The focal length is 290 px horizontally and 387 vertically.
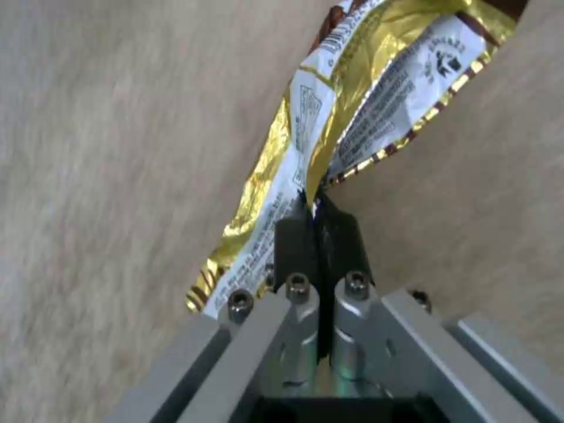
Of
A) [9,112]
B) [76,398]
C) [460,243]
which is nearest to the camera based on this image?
[460,243]

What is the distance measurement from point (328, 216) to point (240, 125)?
0.090m

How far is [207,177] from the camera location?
0.602 ft

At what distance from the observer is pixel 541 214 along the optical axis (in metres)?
0.140

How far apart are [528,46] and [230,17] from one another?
18.2 centimetres

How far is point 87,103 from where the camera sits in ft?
0.719

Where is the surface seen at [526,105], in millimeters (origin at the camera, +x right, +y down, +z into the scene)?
(129, -43, 151)

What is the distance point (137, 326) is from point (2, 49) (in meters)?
0.239

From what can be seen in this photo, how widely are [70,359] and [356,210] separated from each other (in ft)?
0.635

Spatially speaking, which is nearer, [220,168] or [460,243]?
[460,243]

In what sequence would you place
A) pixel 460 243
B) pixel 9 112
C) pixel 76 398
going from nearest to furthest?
pixel 460 243, pixel 76 398, pixel 9 112

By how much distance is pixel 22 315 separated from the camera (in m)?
0.197

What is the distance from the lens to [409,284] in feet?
0.470

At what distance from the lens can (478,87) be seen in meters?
0.158

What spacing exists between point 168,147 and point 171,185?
2.2 cm

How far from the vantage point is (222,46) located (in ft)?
0.656

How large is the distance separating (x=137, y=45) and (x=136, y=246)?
11.9 centimetres

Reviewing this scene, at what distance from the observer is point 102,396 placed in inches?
6.82

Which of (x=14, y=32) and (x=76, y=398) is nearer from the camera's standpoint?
(x=76, y=398)

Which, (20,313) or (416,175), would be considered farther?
(20,313)

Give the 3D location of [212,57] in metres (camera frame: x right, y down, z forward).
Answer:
(-0.049, -0.082, 0.200)

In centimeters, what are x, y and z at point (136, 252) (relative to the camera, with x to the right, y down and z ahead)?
(-9.6, 2.0, 18.5)

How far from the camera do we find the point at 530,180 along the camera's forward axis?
0.144 m
